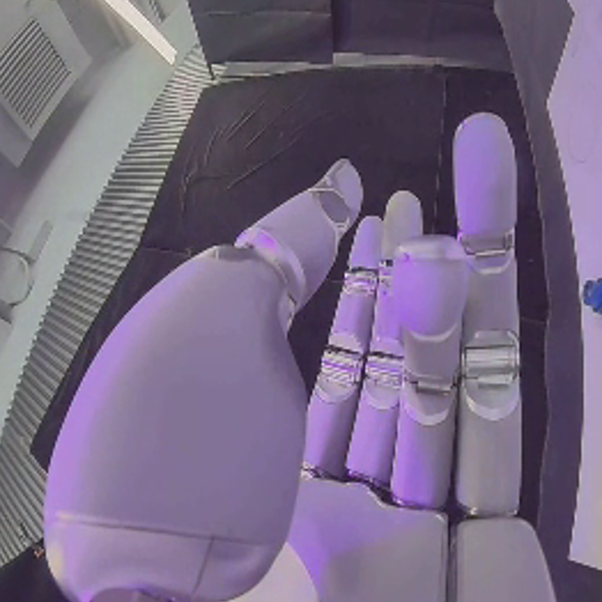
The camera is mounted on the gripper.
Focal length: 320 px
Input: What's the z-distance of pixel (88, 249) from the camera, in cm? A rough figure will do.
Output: ~115 cm.
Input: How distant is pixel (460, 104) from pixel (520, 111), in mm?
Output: ~232 mm.
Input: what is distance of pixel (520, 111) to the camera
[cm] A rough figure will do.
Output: ~89 cm.
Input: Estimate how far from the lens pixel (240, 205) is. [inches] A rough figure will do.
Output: ~39 in.
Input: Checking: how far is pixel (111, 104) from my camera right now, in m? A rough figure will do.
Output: ~1.53 m.
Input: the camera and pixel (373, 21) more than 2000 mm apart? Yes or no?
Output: No.
